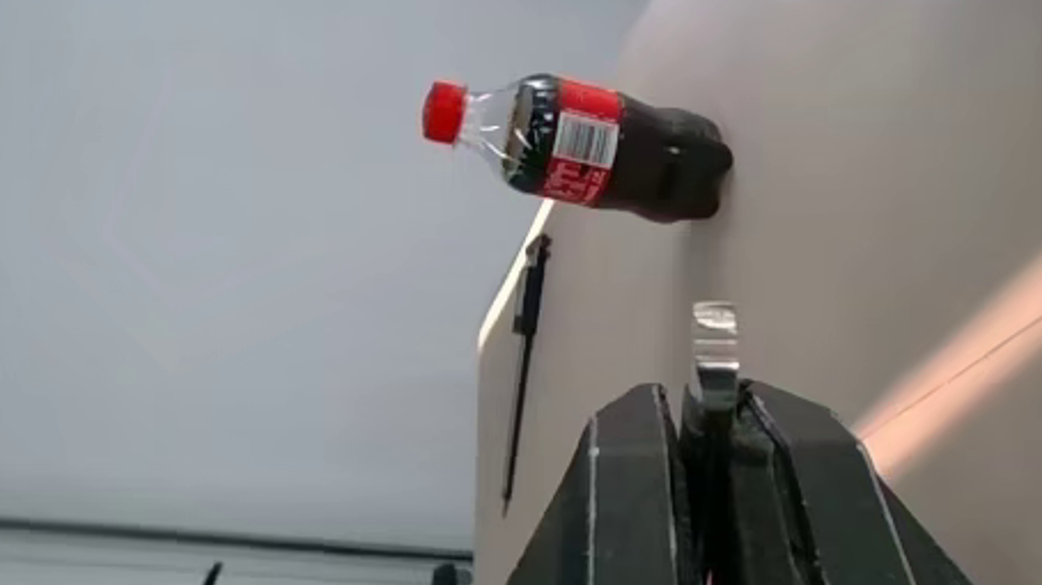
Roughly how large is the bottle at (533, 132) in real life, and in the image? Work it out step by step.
Physical span ≈ 14.5 cm
Edge pixels: (424, 105), (721, 179)
Apparent span = √((721 - 424)² + (179 - 105)²) = 306 px
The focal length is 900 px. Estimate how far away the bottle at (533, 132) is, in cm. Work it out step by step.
Distance from the camera = focal length × physical span / apparent span = 900 × 14.5 / 306 = 42.6 cm
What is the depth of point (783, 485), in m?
0.073
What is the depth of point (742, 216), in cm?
42.5
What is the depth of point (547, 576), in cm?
6.5
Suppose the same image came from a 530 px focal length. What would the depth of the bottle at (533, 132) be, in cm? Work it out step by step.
Distance from the camera = focal length × physical span / apparent span = 530 × 14.5 / 306 = 25.1 cm
